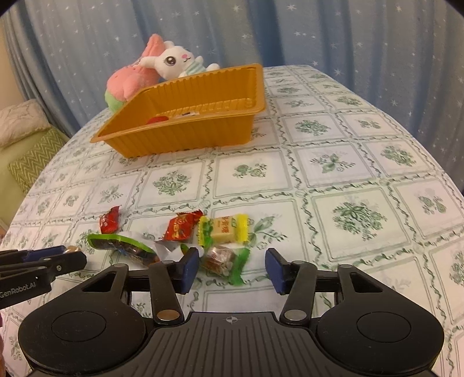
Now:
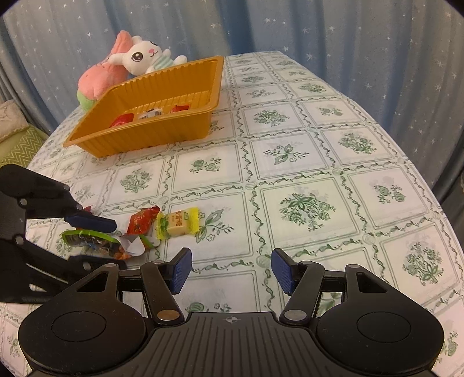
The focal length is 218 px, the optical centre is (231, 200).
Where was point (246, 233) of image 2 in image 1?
[300, 241]
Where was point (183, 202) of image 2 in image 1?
[228, 207]
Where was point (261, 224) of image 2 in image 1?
[315, 232]
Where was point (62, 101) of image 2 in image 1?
[86, 105]
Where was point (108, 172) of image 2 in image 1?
[139, 174]
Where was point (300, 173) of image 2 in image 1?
[349, 183]
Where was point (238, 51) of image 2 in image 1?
[268, 64]
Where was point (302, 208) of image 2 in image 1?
[355, 217]
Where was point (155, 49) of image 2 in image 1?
[188, 54]
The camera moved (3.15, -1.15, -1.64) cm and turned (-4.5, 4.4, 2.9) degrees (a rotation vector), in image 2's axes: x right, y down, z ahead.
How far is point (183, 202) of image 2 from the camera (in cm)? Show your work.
Match in image 1: (228, 207)
Lens distortion: small
Without the rotation = (228, 207) rotated by (4.5, -4.4, -2.9) degrees = (211, 190)
Parallax in x = 211 − 183 = 28 px
Pixels from centre = 211 − 231 = -20 px
Depth = (focal length × move right − pixels from centre × move ahead) / parallax = (218 × 3.15 − (-20) × (-1.64)) / 28 = (686.7 − 32.8) / 28 = 653.9 / 28 = 23.4 cm
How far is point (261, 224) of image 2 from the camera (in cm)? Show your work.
Match in image 1: (315, 232)
Lens distortion: too large to triangulate
Depth by eye ≈ 19.8 cm
